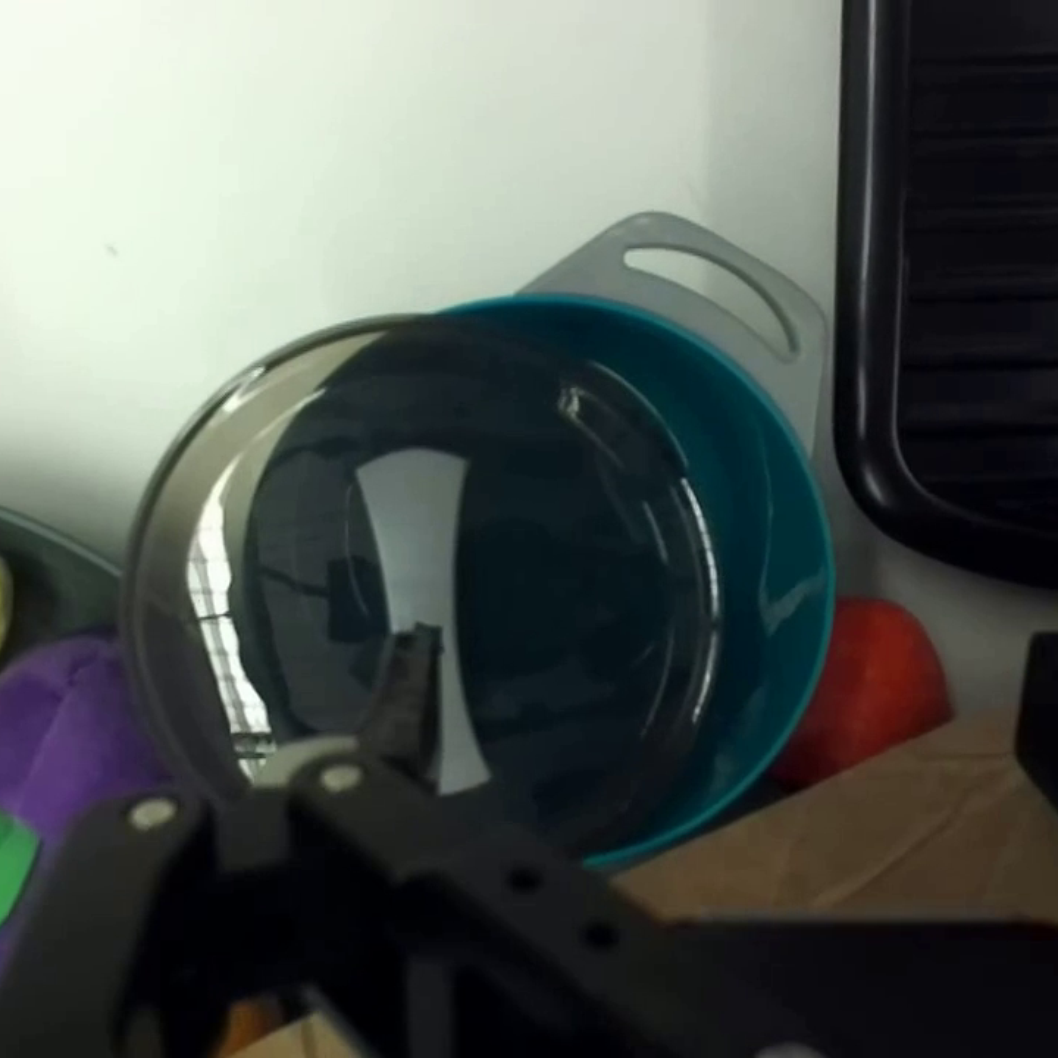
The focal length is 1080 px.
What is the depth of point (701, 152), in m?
0.272
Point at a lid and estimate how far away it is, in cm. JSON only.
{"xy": [425, 475], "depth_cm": 19.0}
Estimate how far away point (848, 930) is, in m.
0.095
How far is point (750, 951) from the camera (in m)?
0.090
